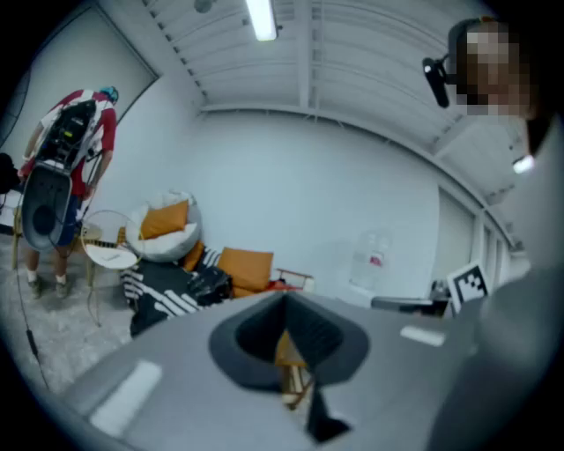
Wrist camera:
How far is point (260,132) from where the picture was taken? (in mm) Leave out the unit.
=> 1638
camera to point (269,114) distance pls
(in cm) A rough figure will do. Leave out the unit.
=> 171
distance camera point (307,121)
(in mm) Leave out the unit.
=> 1604
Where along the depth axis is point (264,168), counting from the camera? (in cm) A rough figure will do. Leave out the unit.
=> 150
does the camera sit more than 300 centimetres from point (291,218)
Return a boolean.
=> false
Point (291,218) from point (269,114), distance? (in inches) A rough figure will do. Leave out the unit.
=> 68
